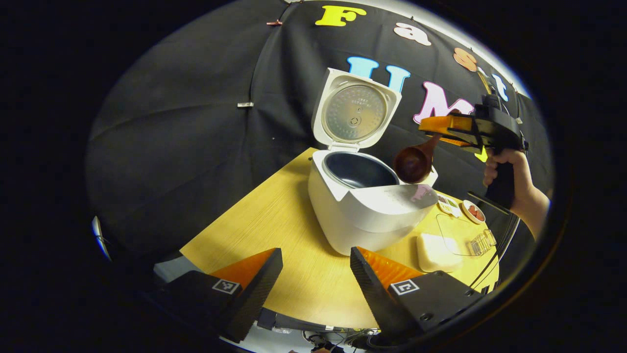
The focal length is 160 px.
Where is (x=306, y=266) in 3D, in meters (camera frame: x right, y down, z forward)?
(-0.016, 0.201, 0.275)

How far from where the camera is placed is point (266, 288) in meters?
0.088

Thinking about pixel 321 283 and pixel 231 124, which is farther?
pixel 231 124

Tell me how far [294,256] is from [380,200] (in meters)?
0.219

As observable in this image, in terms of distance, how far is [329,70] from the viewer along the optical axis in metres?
0.278

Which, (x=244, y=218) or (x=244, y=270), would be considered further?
(x=244, y=218)

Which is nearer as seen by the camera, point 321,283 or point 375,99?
point 321,283

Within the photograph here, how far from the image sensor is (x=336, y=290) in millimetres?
232

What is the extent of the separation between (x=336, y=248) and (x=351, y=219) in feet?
0.360

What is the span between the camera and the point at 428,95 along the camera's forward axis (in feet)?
1.778

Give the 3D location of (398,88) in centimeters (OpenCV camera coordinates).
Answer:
(43.3, -53.2, 59.2)

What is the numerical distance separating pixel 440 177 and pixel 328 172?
0.801 meters

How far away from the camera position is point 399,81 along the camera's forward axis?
56.7cm

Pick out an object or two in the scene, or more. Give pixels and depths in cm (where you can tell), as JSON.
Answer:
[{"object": "lid", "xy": [354, 113], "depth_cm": 39.3}, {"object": "table", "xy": [274, 230], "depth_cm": 34.5}, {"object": "open rice cooker", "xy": [365, 206], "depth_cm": 20.8}, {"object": "wooden spoon", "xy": [414, 162]}]

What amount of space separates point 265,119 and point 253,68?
1.227 feet

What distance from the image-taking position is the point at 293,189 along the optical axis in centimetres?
50.5

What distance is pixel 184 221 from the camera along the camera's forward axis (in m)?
0.567

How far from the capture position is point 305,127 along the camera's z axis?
816 millimetres
